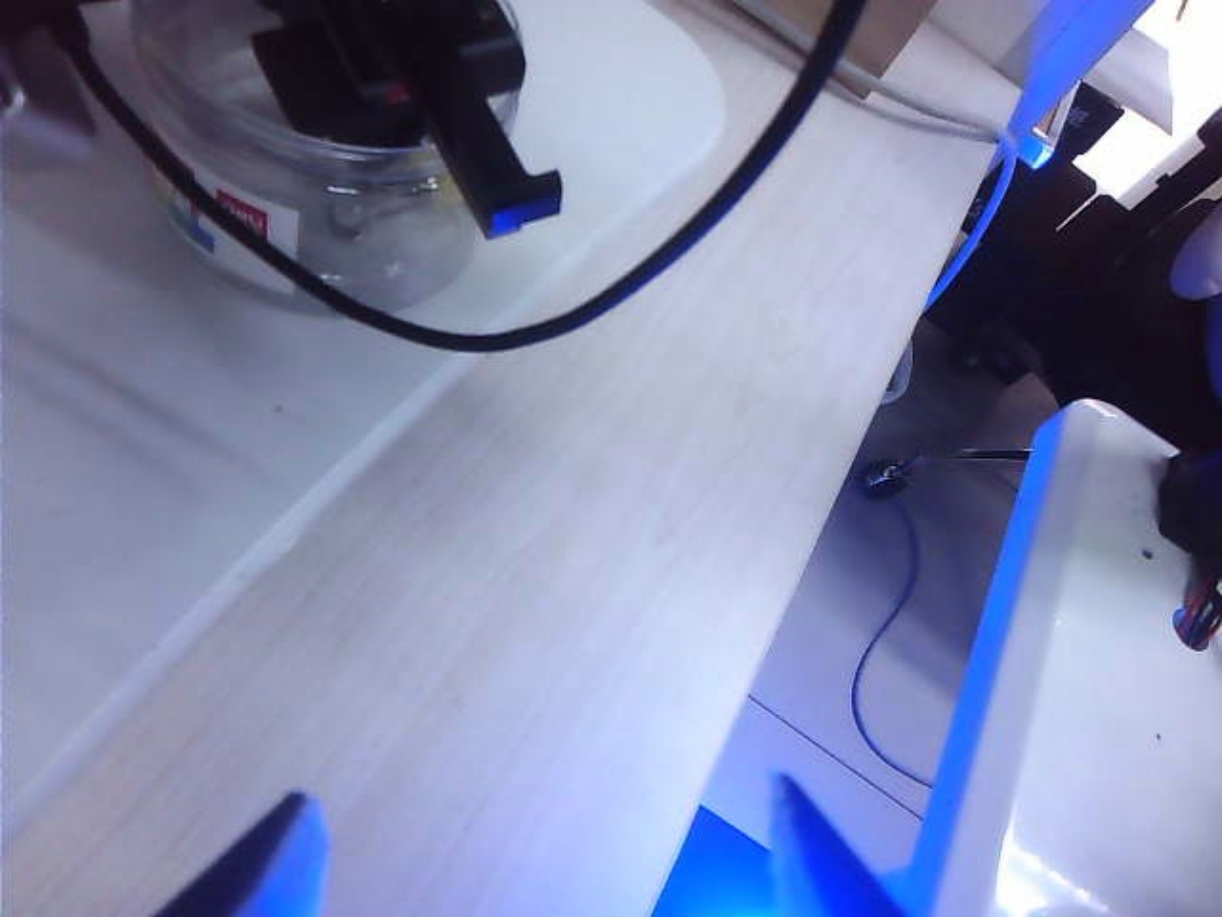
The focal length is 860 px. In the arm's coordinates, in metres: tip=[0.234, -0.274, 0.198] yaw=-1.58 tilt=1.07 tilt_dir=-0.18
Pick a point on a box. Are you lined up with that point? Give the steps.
Box: pixel (251, 213)
Spot straight below the gripper: (389, 908)
Error right in the picture ≈ -0.069 m
Error up in the picture ≈ 0.155 m
Picture right, in the arm's axes = (cos(yaw), sin(yaw)) = (cos(-1.58), sin(-1.58)) = (-0.009, -1.000)
Picture up, in the arm's axes = (-sin(yaw), cos(yaw)) = (1.000, -0.009)
Move = error right × picture right + error up × picture up = -0.069 × (-0.009, -1.000) + 0.155 × (1.000, -0.009) = (0.156, 0.068) m
Target = tip + move = (0.234, -0.274) + (0.156, 0.068) = (0.390, -0.206) m
Distance to move = √(0.156² + 0.068²) = 0.170 m
Lined up (within 0.02 m)? 0.170 ≥ 0.02, so no
